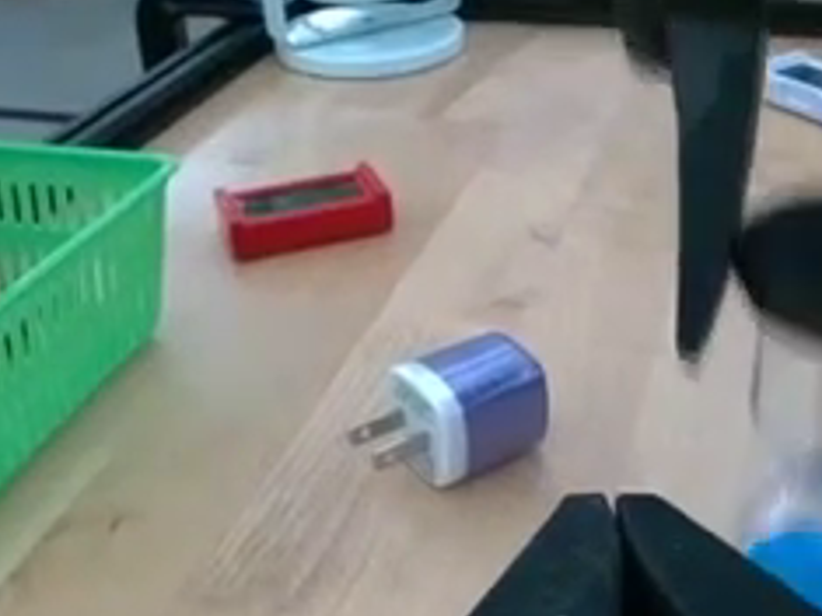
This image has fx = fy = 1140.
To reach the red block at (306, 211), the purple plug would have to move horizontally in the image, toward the left.
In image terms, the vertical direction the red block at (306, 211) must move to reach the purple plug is down.
